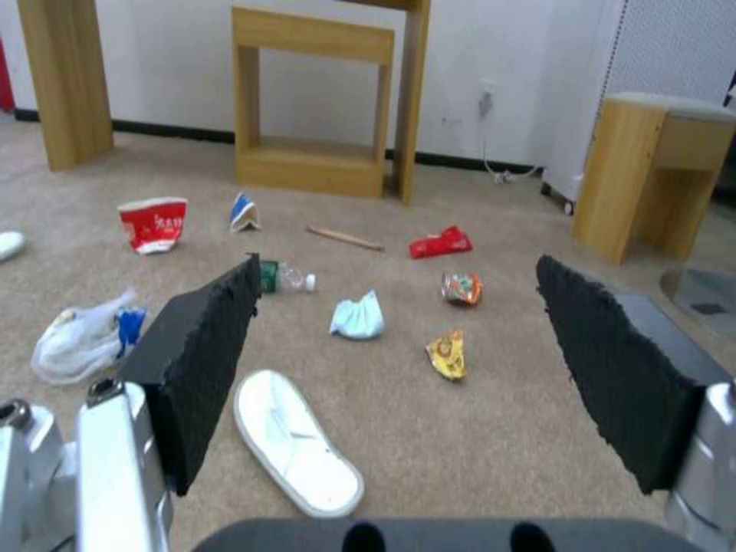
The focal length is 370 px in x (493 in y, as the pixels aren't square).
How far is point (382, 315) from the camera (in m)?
0.87
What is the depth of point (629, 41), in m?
1.44
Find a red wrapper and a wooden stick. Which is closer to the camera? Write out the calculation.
Red wrapper: pixel (152, 221), depth ≈ 96.6 cm
Wooden stick: pixel (323, 232), depth ≈ 117.6 cm
Comparison: 96.6 < 117.6
Closer to the camera: red wrapper
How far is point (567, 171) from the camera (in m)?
1.70
